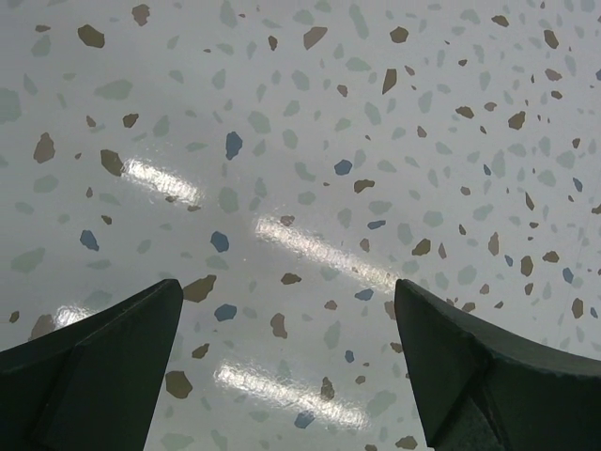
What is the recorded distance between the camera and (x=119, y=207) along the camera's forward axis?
252 mm

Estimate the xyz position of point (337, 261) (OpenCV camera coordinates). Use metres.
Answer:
(0.024, 0.026, 0.289)

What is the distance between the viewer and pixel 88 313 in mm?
242

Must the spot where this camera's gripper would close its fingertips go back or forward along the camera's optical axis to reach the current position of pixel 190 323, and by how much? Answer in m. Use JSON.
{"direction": "forward", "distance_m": 0.109}

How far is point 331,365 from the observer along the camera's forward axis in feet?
0.920

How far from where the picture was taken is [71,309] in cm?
23.9

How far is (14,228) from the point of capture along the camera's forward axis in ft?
0.770

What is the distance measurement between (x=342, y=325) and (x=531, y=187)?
0.226m

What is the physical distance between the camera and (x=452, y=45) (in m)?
0.336

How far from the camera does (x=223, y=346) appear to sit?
262 mm

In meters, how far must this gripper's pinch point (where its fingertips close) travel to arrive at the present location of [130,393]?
0.065

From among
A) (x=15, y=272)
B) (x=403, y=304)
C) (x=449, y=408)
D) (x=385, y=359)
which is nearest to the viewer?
(x=449, y=408)

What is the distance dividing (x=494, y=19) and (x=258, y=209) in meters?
0.299

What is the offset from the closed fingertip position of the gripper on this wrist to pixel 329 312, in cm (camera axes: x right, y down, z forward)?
(2.6, 4.1, 13.5)

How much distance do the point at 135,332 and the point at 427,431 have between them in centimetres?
9.4

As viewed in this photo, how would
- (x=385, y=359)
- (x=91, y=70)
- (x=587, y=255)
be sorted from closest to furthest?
(x=91, y=70), (x=385, y=359), (x=587, y=255)

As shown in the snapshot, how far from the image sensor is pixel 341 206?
0.294m

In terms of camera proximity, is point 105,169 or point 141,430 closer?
point 141,430

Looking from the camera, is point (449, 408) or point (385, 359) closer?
point (449, 408)

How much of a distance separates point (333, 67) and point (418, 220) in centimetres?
14.6

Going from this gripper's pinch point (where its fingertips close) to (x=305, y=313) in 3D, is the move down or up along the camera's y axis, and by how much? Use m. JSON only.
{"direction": "down", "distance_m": 0.040}

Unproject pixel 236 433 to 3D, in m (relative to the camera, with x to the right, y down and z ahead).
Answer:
(-0.050, 0.146, 0.258)

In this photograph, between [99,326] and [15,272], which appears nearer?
[99,326]

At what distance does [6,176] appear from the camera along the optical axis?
0.236m

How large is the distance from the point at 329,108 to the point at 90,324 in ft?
0.816

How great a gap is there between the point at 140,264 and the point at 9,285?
0.078 m

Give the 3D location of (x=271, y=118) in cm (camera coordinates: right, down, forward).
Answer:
(-2.7, -8.5, 28.5)
